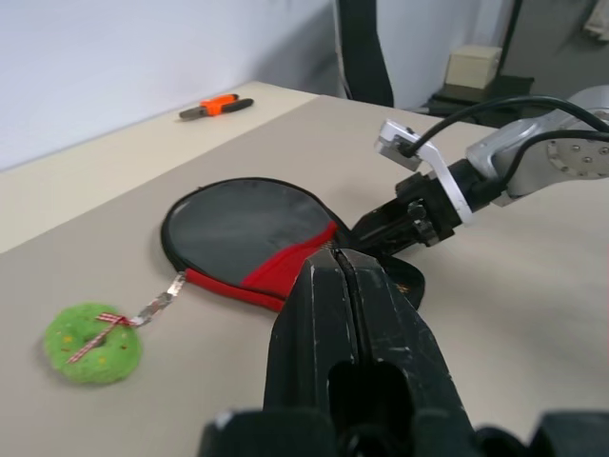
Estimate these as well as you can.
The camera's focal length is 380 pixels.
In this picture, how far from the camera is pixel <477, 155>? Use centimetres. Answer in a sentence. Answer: In this image, the depth of pixel <477, 155> is roughly 30.0 cm.
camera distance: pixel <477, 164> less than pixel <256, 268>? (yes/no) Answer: yes
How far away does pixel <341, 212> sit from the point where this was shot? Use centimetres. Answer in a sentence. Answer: The camera depth at pixel <341, 212> is 45.3 cm.
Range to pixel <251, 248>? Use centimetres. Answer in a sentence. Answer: Pixel <251, 248> appears at a camera distance of 37.0 cm.
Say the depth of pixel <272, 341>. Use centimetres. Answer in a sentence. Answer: Judging by eye, pixel <272, 341> is 7.5 cm from the camera.
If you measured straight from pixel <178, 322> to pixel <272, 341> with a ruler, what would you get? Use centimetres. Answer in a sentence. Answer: The distance separating pixel <178, 322> and pixel <272, 341> is roughly 26.4 cm.
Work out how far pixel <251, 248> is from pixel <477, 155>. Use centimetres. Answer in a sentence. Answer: From pixel <251, 248> to pixel <477, 155> it is 21.7 cm.
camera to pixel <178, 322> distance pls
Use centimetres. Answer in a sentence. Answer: The estimated depth of pixel <178, 322> from the camera is 31.4 cm.
